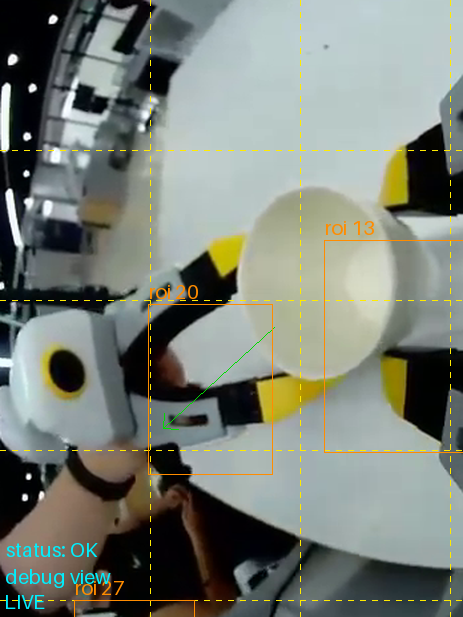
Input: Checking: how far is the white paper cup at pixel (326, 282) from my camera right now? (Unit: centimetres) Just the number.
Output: 12.5
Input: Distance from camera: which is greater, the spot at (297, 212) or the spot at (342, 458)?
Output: spot at (342, 458)
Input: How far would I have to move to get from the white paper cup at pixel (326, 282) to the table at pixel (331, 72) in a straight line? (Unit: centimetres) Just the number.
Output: 28.5
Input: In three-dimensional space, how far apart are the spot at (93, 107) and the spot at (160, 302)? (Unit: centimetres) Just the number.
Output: 480.0
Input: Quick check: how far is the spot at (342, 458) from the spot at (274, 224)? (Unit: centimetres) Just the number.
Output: 22.6
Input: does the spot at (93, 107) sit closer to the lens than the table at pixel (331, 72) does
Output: No.
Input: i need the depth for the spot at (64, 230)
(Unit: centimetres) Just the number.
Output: 489.9
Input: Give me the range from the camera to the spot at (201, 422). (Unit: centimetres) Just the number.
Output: 13.5
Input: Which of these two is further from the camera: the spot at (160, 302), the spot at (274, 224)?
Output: spot at (160, 302)
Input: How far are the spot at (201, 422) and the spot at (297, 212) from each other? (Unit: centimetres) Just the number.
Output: 10.8
